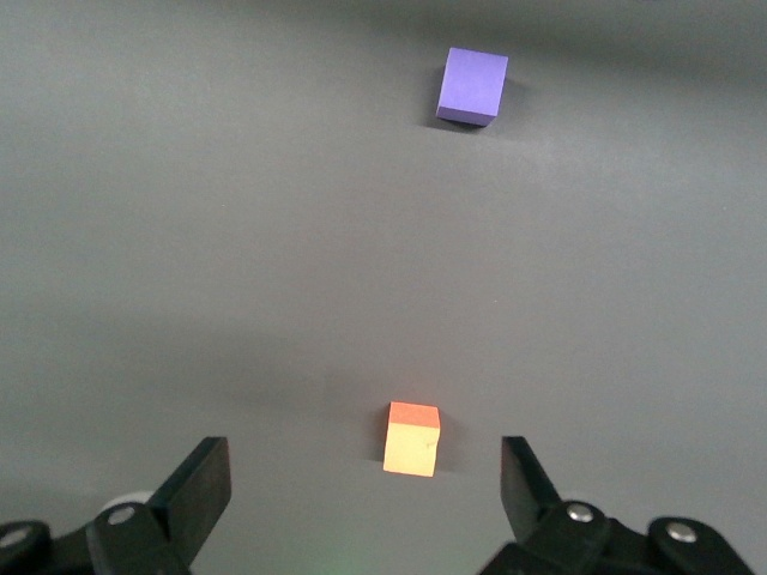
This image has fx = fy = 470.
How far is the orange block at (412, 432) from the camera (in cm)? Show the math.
Real span ≈ 8.1 cm
Opposite edges: (408, 473), (416, 405)
Apparent span = √((416 − 408)² + (473 − 405)²) = 68 px
Distance from the camera = focal length × real span / apparent span = 470 × 8.1 / 68 = 56.0 cm
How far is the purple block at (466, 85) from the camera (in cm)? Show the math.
Real span ≈ 6.1 cm
Opposite edges: (442, 81), (501, 92)
Apparent span = √((501 − 442)² + (92 − 81)²) = 60 px
Distance from the camera = focal length × real span / apparent span = 470 × 6.1 / 60 = 47.8 cm
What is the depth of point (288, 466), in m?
0.615
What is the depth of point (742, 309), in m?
0.556
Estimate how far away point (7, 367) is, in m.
0.610
